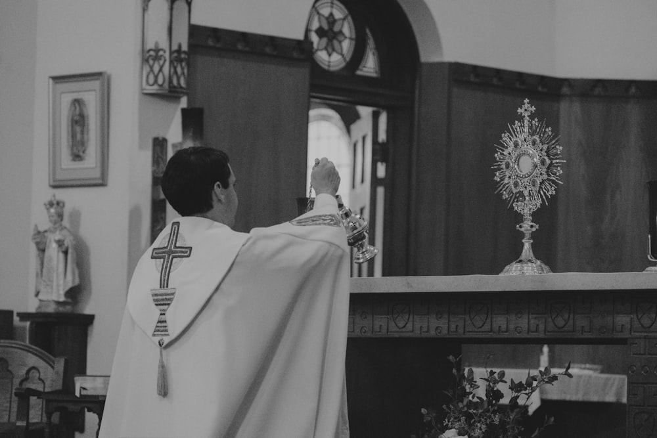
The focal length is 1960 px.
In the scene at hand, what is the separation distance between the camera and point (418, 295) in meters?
8.77

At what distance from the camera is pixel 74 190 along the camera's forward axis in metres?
13.8

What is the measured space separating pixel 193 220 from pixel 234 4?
292 inches

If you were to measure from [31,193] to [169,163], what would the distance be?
24.6 ft

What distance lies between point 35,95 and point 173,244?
768 cm

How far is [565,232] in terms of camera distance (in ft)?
52.4

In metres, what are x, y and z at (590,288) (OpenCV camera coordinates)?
(1.02, 0.27, 7.65)

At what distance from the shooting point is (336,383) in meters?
6.88

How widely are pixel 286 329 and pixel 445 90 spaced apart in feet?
29.2

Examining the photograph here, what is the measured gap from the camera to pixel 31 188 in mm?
14211

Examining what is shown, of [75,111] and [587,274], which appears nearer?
[587,274]

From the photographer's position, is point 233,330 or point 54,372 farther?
point 54,372

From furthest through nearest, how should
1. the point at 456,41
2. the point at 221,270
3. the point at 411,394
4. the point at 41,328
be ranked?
the point at 456,41, the point at 41,328, the point at 411,394, the point at 221,270

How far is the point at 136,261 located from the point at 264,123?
1592 millimetres

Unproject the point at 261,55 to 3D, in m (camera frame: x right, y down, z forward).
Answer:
(-0.49, -1.19, 14.29)

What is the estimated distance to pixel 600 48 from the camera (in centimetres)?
1619

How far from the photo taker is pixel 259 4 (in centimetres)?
1433

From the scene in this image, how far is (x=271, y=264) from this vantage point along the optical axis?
6744mm

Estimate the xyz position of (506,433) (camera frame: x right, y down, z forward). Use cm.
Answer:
(69, 84, 766)

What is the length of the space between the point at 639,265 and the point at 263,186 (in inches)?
134

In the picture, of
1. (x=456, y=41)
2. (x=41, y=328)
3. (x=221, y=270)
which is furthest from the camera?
(x=456, y=41)

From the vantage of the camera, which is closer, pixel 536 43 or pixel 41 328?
pixel 41 328

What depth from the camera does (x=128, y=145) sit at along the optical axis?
528 inches
